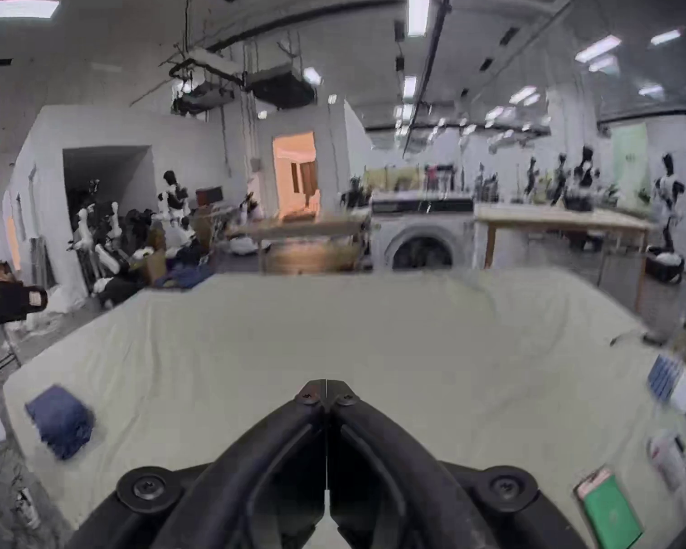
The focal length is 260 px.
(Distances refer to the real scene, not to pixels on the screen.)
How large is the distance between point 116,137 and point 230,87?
9.725 feet

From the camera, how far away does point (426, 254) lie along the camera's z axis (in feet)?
4.66

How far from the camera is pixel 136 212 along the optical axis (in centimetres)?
359.9

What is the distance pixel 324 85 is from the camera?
21.870 feet

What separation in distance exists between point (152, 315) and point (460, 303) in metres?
1.05

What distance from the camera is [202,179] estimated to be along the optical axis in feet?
16.32

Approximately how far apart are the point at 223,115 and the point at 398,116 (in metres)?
5.07

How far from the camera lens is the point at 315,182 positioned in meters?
6.14

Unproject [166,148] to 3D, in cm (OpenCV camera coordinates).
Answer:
(-351.5, -253.9, 394.2)

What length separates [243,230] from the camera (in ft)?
5.34

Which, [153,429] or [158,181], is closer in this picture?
[153,429]

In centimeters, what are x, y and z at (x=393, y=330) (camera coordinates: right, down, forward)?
(13.0, 14.2, 63.7)

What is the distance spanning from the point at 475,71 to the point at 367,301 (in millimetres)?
9236

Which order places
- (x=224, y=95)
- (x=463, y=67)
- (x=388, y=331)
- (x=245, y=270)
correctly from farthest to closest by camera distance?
(x=463, y=67) > (x=224, y=95) > (x=245, y=270) > (x=388, y=331)

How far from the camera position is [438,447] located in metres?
0.32

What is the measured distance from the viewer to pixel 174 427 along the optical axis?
0.35 metres

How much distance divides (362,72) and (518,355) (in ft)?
28.59

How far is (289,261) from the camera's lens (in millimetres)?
1877

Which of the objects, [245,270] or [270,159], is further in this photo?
[270,159]

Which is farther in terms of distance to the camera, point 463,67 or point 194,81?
point 463,67

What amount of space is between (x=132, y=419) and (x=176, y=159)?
220.69 inches

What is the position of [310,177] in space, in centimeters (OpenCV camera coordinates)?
(-79.7, -241.8, 611.7)

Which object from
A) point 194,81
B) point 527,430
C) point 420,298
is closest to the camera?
point 527,430
